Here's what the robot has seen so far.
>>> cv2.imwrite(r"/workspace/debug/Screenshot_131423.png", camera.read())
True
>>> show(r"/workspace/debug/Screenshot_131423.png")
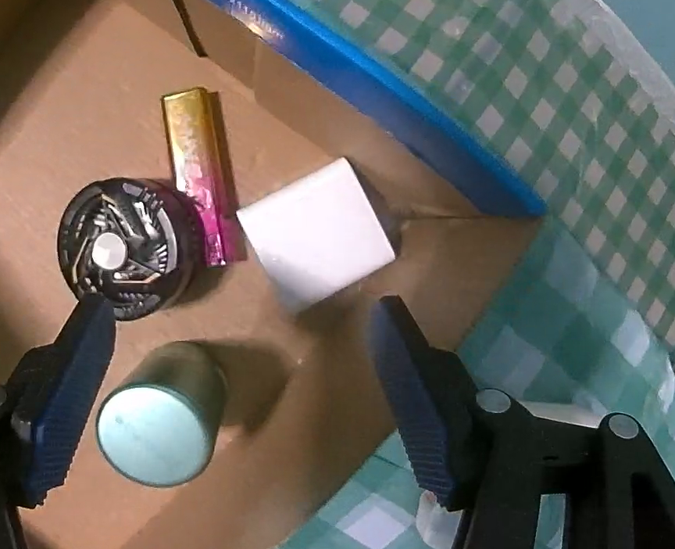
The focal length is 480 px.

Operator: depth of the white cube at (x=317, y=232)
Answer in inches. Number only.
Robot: 7.5
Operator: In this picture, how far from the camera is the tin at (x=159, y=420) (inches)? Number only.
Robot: 6.0
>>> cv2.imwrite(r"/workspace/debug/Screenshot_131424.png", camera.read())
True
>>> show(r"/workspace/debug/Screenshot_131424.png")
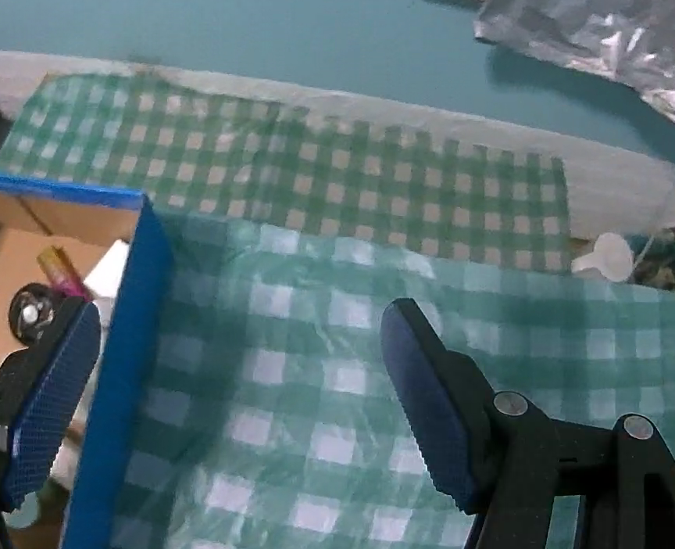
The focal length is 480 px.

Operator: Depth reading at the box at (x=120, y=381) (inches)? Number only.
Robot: 12.3
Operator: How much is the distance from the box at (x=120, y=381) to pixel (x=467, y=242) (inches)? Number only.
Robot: 26.2
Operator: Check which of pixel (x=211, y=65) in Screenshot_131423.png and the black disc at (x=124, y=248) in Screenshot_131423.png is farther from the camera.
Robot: pixel (x=211, y=65) in Screenshot_131423.png
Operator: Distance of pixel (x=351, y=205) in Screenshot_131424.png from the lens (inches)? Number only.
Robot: 32.9
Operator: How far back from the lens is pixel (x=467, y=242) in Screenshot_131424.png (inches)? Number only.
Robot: 33.2
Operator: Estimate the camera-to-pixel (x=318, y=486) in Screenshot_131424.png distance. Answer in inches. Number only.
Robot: 14.3
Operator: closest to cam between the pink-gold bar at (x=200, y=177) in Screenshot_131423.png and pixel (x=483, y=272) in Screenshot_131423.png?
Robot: pixel (x=483, y=272) in Screenshot_131423.png
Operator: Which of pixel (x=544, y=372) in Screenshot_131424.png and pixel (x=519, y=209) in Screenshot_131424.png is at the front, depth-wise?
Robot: pixel (x=544, y=372) in Screenshot_131424.png
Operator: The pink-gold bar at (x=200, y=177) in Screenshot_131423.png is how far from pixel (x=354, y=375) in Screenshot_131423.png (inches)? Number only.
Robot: 4.1
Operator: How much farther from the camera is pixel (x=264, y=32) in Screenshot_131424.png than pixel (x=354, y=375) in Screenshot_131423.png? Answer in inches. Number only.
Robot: 22.6
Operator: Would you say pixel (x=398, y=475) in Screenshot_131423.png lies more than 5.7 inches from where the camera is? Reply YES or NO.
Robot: YES
